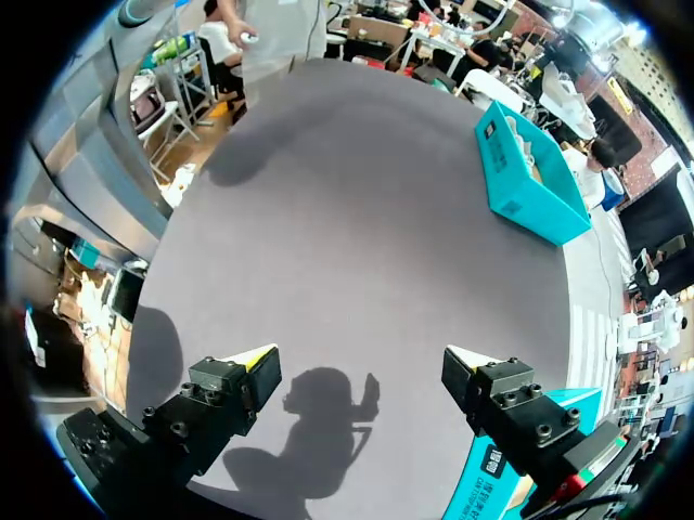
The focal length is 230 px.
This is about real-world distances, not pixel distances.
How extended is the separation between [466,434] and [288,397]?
12.28 inches

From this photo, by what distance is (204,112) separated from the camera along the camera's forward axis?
1.35 metres

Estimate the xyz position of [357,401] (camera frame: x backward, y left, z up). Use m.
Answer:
(-0.290, 0.008, -0.196)

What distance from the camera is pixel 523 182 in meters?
0.36

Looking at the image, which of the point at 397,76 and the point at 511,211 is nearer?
the point at 511,211

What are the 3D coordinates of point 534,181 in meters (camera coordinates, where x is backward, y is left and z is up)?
(-0.338, -0.342, 0.170)

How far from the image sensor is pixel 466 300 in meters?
0.38

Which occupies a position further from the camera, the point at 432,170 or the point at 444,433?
the point at 432,170

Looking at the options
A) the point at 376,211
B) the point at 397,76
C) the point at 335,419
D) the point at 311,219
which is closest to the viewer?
the point at 335,419

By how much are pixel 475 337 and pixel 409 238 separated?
0.701 feet

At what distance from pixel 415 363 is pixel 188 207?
48.8 cm

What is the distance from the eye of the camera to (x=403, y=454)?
269mm

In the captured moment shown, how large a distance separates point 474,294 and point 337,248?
0.848 ft

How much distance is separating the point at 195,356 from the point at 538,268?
728 millimetres

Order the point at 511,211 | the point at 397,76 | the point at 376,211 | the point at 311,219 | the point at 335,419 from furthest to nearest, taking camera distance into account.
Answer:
the point at 397,76, the point at 511,211, the point at 376,211, the point at 311,219, the point at 335,419

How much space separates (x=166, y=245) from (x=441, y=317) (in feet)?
1.66

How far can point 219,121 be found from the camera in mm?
1347

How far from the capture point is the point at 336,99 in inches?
19.88

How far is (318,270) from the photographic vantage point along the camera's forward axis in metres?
0.34

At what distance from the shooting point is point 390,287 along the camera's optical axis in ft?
1.17

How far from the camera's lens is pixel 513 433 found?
1.68 inches

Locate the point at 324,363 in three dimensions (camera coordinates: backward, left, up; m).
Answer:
(-0.301, 0.053, -0.138)
